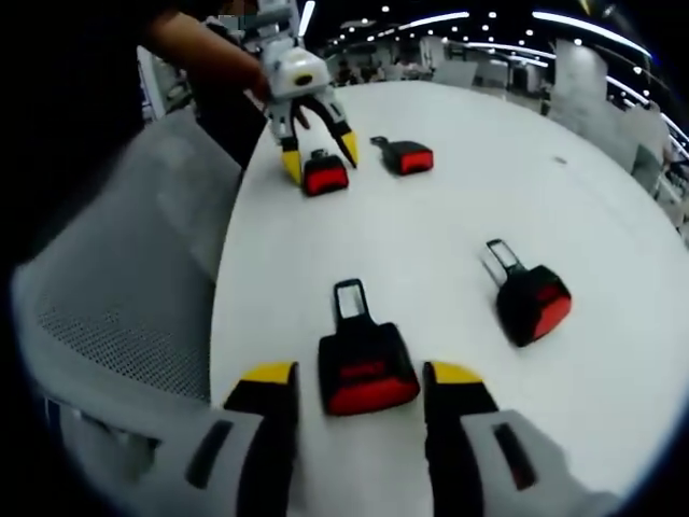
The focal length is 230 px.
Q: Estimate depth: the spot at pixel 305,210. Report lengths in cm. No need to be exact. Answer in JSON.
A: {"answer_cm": 24}
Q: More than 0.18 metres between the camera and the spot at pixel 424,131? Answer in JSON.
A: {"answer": true}
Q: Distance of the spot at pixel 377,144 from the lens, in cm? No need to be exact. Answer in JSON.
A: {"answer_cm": 34}
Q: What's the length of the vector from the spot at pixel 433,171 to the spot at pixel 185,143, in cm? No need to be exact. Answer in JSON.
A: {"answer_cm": 36}
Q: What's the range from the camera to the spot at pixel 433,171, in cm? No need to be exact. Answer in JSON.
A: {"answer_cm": 26}
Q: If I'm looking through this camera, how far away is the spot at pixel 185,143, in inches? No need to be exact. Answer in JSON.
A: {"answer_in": 9}
